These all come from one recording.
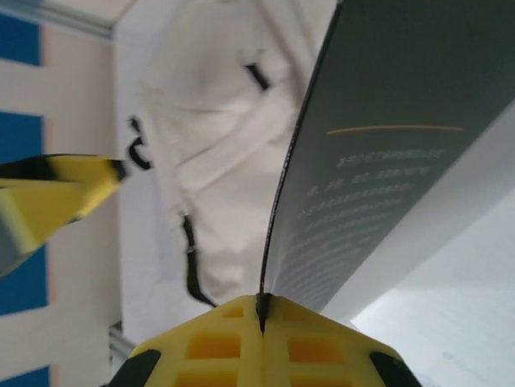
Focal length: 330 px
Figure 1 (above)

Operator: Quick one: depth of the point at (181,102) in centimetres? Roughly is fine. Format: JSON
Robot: {"result_cm": 42}
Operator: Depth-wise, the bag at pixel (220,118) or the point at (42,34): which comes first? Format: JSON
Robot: {"result": "bag at pixel (220,118)"}
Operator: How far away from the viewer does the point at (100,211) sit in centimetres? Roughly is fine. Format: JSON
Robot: {"result_cm": 79}
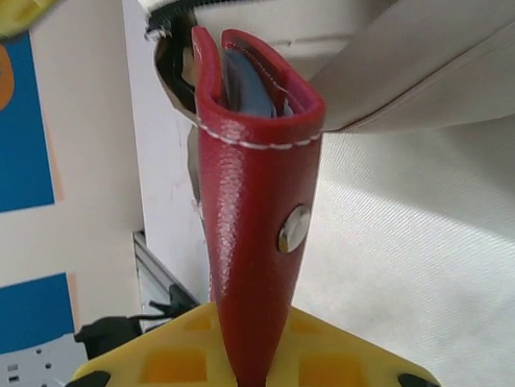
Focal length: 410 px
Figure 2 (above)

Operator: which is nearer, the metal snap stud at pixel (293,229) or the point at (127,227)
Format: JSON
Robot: {"result": "metal snap stud at pixel (293,229)"}
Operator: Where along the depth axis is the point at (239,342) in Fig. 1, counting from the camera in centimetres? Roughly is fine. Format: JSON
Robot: {"result_cm": 7}
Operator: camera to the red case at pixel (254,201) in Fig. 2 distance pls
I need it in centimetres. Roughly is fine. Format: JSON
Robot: {"result_cm": 5}
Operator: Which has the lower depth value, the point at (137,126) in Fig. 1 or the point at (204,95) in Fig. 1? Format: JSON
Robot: {"result": "point at (204,95) in Fig. 1"}
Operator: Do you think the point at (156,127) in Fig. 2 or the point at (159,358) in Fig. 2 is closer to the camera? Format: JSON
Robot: {"result": "point at (159,358) in Fig. 2"}
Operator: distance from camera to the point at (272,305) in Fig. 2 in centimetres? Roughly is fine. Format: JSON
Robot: {"result_cm": 6}
